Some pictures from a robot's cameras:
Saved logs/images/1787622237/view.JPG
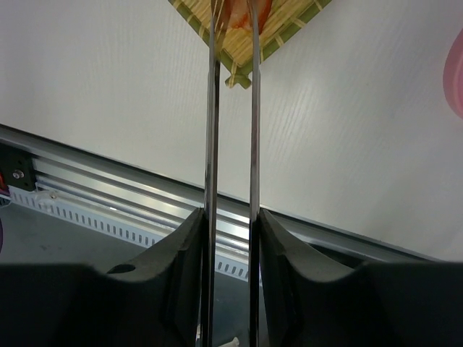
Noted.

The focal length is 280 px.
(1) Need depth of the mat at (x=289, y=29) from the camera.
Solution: 23.3 cm
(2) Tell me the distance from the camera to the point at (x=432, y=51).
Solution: 22.9 cm
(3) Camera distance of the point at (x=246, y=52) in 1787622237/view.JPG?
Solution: 24.6 cm
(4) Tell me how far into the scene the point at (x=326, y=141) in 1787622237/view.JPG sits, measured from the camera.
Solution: 29.4 cm
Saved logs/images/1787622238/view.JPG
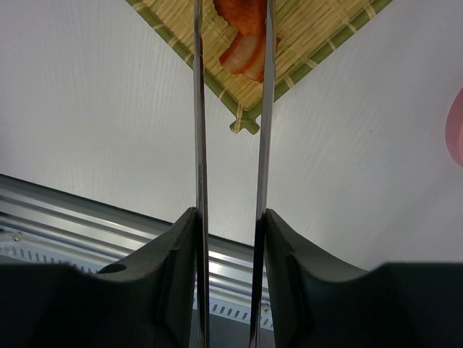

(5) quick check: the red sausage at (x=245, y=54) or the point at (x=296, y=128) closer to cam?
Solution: The red sausage at (x=245, y=54)
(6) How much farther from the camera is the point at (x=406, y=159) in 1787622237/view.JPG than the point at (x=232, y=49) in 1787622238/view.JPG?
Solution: 7.5 cm
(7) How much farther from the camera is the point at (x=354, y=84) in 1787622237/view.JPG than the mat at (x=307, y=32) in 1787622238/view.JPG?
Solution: 5.2 cm
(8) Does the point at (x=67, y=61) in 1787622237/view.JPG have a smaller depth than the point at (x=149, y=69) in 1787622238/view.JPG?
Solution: Nope
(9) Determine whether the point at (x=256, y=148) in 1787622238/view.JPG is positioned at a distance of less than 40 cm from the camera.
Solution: Yep
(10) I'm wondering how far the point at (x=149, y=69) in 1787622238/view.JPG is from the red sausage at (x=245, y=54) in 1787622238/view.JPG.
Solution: 8.6 cm
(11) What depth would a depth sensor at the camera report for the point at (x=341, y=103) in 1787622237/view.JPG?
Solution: 26.9 cm
